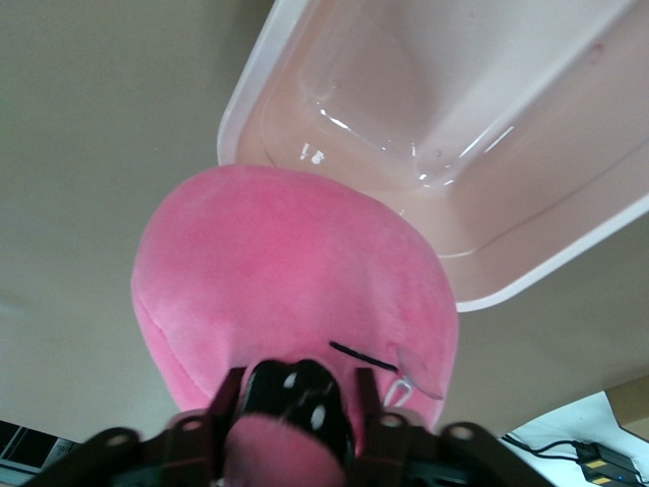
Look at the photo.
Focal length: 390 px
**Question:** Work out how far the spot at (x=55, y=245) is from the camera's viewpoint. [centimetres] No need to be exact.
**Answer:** Roughly 51 centimetres

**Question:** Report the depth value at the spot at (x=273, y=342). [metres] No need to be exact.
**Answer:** Roughly 0.15 metres

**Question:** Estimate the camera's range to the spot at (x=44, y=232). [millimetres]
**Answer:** Roughly 500 millimetres

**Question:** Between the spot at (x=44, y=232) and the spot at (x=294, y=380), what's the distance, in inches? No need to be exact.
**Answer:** Roughly 20 inches

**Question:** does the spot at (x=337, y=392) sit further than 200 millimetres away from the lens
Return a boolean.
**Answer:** False

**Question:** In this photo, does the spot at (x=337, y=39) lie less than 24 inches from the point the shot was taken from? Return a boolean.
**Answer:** True

